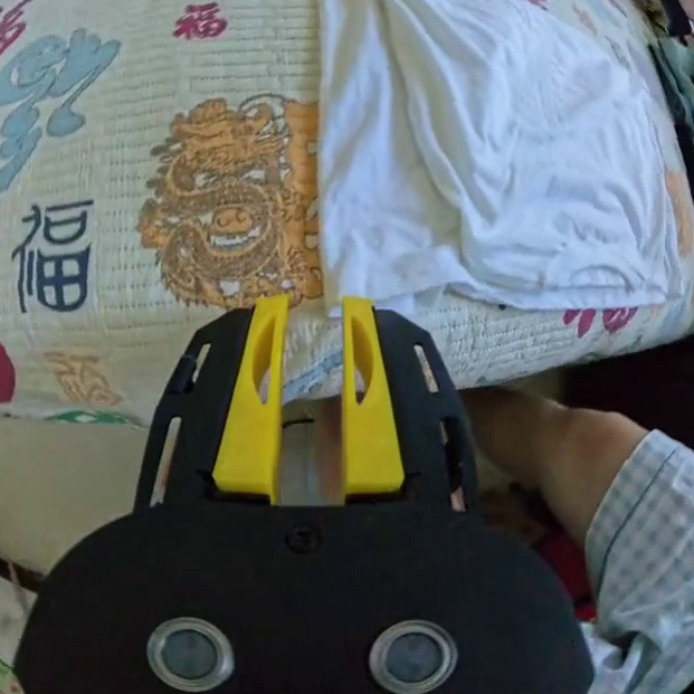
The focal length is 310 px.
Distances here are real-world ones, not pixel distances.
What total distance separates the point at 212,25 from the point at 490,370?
41.2 cm

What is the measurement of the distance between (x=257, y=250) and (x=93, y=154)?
0.161 meters

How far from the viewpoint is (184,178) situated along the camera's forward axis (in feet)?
0.611

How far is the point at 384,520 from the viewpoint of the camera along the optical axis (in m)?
0.056

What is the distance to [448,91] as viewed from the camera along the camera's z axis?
19.5cm

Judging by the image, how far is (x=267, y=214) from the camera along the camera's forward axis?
0.205 meters

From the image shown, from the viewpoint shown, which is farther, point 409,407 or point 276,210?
point 276,210

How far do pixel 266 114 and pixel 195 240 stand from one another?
0.378 ft

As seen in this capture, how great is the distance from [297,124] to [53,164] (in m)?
0.211

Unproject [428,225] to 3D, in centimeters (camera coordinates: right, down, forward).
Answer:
(6.6, -9.4, 23.2)

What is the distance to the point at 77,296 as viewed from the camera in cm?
17.2

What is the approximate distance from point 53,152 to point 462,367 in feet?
1.327

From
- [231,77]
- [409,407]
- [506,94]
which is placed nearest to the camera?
[409,407]

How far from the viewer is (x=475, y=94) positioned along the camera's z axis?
206 mm

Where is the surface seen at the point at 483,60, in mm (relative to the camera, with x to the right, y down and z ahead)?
(136, -251, 195)

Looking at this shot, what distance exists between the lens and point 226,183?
195 millimetres

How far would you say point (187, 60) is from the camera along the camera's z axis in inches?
6.42

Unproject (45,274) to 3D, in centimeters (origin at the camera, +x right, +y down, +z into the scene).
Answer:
(-22.5, -4.4, 16.1)

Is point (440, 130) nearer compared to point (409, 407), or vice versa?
point (409, 407)

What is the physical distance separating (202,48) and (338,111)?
0.135 metres

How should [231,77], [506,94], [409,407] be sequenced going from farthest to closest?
[506,94], [231,77], [409,407]

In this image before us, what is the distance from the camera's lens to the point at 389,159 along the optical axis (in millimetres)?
213

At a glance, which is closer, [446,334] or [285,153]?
[285,153]
